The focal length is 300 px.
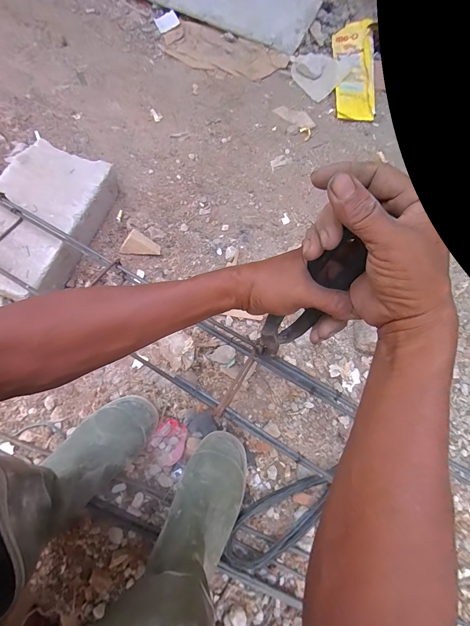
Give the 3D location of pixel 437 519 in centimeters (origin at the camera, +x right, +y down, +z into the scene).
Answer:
(12.5, 12.7, 18.1)

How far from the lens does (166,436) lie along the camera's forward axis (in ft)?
1.730

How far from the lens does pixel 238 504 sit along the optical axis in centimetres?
46.2

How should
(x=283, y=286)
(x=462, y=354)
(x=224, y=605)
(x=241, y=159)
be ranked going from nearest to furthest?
(x=283, y=286) → (x=224, y=605) → (x=462, y=354) → (x=241, y=159)

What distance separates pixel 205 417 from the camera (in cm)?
52.6

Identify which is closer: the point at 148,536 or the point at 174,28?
the point at 148,536

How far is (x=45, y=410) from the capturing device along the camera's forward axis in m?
0.532

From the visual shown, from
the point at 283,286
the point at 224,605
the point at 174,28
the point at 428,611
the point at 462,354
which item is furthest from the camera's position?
the point at 174,28

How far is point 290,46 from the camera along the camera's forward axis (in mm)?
770

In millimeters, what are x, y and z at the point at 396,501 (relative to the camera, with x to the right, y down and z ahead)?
(104, 121, 189)

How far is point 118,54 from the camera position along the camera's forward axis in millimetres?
781

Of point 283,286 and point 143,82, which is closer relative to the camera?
point 283,286

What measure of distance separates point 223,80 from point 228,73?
27 mm

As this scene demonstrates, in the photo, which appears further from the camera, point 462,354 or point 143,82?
point 143,82

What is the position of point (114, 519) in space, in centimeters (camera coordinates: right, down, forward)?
(-19.6, 33.8, 48.2)

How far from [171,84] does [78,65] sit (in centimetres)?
26.1

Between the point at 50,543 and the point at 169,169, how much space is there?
0.749 metres

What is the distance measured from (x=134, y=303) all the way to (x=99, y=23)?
3.135 feet

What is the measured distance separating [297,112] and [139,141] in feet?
1.285

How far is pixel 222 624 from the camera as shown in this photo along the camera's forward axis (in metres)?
0.442

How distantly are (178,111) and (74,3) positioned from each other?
1.528ft

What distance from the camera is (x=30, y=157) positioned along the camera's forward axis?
61.6 cm

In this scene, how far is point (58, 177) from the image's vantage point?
1.968 ft
